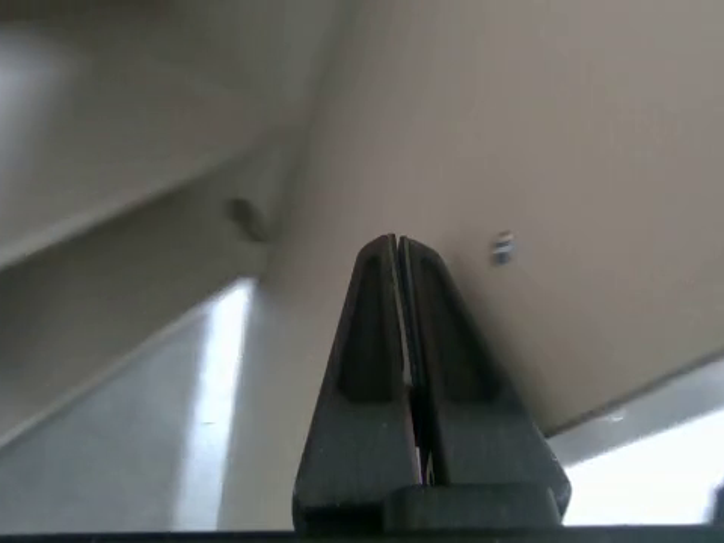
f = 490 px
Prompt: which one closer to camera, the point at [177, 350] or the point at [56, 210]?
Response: The point at [56, 210]

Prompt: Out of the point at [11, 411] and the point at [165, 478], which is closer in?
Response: The point at [11, 411]

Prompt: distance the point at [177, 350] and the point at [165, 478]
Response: 18.2 centimeters

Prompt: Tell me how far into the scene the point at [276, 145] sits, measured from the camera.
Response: 52.8 centimeters

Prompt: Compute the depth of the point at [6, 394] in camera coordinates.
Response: 51.3 centimeters

